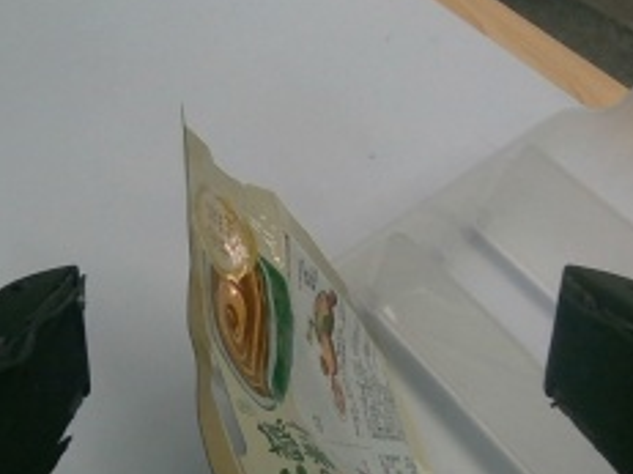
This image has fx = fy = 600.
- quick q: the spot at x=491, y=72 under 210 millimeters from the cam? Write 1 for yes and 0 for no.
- 0
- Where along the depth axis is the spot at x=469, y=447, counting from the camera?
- 254 millimeters
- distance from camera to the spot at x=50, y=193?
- 300 millimeters
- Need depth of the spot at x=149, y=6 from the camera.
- 387 millimeters
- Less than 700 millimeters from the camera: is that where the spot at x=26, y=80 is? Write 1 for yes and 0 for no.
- 1
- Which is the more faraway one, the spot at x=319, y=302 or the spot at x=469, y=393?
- the spot at x=469, y=393
